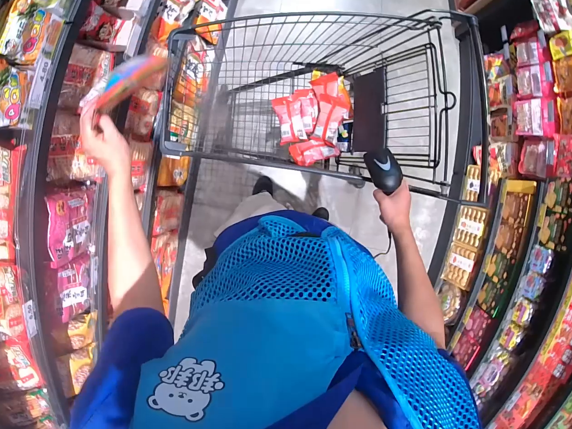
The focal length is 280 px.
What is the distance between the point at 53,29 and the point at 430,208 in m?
1.747

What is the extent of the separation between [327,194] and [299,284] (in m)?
1.176

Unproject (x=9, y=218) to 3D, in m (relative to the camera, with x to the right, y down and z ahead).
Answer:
(-0.456, 0.018, 0.294)

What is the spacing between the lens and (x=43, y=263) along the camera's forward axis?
1.272 ft

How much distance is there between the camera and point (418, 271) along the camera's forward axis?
46.3 centimetres

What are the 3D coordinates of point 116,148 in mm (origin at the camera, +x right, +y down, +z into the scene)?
(-267, -103, 377)

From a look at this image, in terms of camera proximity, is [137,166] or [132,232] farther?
[137,166]

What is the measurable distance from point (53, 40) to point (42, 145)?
0.633 ft

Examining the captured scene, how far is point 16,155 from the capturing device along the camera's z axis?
28.8 cm

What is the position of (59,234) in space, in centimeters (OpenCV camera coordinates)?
(-44.9, 4.9, 42.3)

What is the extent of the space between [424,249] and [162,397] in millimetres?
1589

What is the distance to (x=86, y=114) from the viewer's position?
33.8 cm

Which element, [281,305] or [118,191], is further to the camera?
[118,191]

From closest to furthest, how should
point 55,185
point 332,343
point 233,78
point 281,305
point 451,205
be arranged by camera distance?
point 332,343, point 281,305, point 55,185, point 451,205, point 233,78

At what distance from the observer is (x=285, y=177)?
56.92 inches

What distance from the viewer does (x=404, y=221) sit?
0.532 metres

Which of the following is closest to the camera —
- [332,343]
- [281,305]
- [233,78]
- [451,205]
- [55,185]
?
[332,343]

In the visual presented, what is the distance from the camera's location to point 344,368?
0.631 feet

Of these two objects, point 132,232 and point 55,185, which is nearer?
point 132,232

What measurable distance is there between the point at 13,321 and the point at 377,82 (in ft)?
3.569

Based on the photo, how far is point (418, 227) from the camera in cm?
148.7

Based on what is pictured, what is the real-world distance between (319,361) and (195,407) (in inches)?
3.96

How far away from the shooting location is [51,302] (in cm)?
44.4
